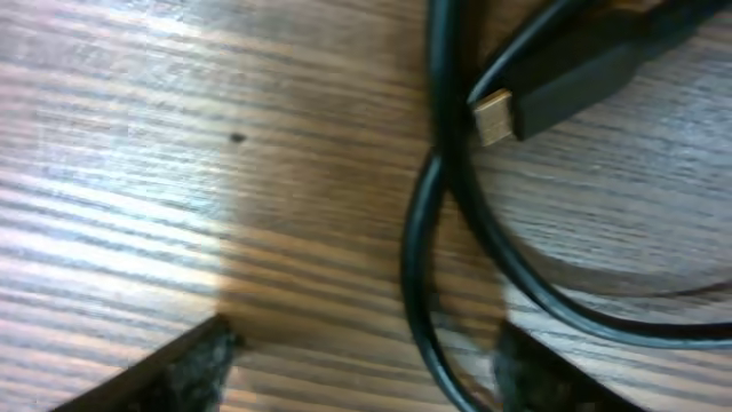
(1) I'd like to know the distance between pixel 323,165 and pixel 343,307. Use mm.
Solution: About 37 millimetres
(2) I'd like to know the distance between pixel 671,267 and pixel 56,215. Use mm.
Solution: About 143 millimetres
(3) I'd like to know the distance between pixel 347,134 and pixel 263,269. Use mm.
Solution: About 39 millimetres
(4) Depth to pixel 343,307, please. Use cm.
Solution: About 9.3 centimetres
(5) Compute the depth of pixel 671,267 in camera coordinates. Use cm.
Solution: About 8.7 centimetres
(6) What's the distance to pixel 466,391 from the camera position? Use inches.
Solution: About 4.1 inches
